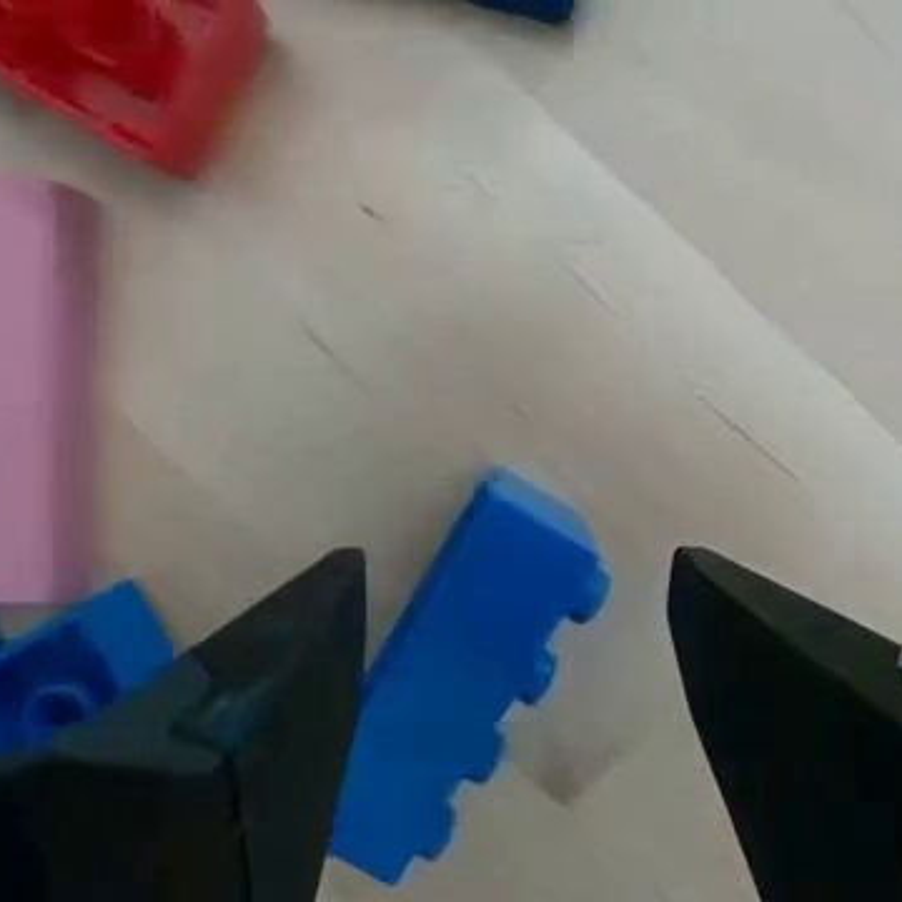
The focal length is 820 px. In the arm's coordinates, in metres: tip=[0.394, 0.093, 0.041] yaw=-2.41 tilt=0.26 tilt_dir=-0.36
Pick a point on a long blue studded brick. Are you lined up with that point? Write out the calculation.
Long blue studded brick: pixel (517, 577)
Spot straight below the gripper: (531, 548)
Offset right in the image ≈ -0.002 m
Offset up in the image ≈ -0.005 m
Image right, in the arm's axes = (cos(yaw), sin(yaw)) = (cos(-2.41), sin(-2.41)) = (-0.744, -0.668)
Image up, in the arm's axes = (-sin(yaw), cos(yaw)) = (0.668, -0.744)
Move = offset right × image right + offset up × image up = -0.002 × (-0.744, -0.668) + (-0.005) × (0.668, -0.744) = (-0.002, 0.005) m
Target = tip + move = (0.394, 0.093) + (-0.002, 0.005) = (0.392, 0.098) m
Length of the move = √((-0.002)² + 0.005²) = 0.005 m
Lined up (within 0.02 m)? 0.005 < 0.02, so yes
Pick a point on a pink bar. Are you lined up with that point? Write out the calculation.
Pink bar: pixel (6, 224)
Spot straight below the gripper: (531, 548)
Offset right in the image ≈ -0.090 m
Offset up in the image ≈ 0.053 m
Image right, in the arm's axes = (cos(yaw), sin(yaw)) = (cos(-2.41), sin(-2.41)) = (-0.744, -0.668)
Image up, in the arm's axes = (-sin(yaw), cos(yaw)) = (0.668, -0.744)
Move = offset right × image right + offset up × image up = -0.090 × (-0.744, -0.668) + 0.053 × (0.668, -0.744) = (0.102, 0.021) m
Target = tip + move = (0.394, 0.093) + (0.102, 0.021) = (0.496, 0.114) m
Length of the move = √(0.102² + 0.021²) = 0.104 m
Lined up (within 0.02 m)? 0.104 ≥ 0.02, so no
